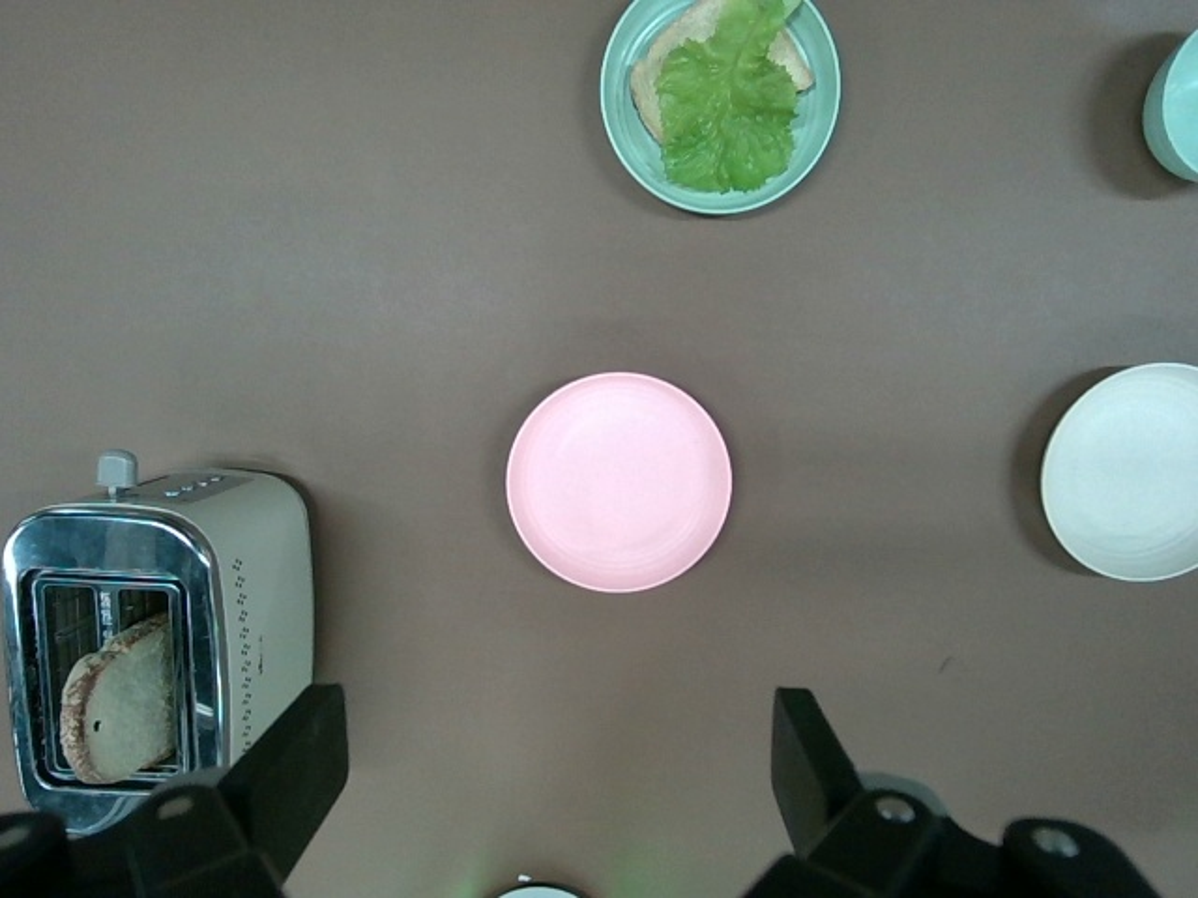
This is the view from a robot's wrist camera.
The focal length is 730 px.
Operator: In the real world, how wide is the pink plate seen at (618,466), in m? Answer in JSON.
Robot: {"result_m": 0.200}
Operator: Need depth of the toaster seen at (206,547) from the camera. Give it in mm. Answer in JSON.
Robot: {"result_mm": 501}
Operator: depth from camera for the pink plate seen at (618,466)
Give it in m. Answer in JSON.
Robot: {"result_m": 0.662}
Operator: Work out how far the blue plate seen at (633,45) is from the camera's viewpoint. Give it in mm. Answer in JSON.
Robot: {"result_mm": 601}
